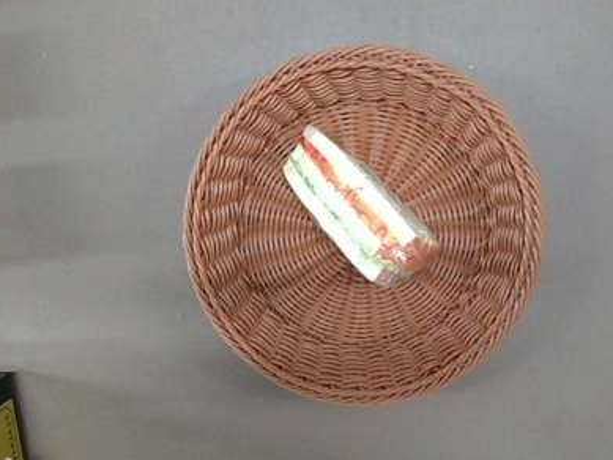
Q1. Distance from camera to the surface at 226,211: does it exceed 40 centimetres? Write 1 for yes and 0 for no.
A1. 1

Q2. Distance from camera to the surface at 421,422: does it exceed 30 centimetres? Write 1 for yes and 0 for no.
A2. 1

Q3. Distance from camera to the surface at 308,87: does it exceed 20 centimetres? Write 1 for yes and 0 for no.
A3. 1

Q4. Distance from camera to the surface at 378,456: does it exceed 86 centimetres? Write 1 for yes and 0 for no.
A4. 0

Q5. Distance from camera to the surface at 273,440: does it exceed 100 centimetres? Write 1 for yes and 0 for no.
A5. 0

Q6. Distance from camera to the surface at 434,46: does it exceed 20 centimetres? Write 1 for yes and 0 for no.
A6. 1

